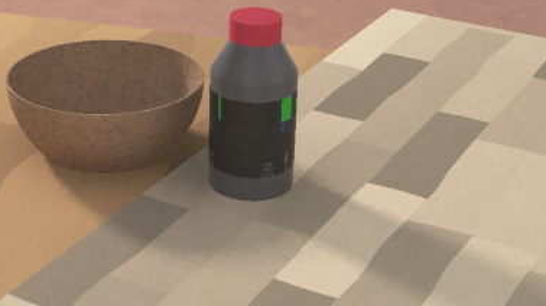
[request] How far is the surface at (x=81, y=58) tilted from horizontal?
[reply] roughly 80°
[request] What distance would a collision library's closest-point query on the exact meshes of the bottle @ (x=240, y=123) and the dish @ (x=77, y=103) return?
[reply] roughly 1.6cm
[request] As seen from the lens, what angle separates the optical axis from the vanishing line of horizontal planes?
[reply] roughly 26°
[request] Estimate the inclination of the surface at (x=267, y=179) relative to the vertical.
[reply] roughly 1°
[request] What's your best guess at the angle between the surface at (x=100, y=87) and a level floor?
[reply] roughly 62°
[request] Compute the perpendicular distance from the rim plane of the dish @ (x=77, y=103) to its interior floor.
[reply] roughly 4.3cm
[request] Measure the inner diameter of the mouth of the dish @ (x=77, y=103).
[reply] roughly 12.0cm
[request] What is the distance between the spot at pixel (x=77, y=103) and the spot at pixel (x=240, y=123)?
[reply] roughly 16.1cm
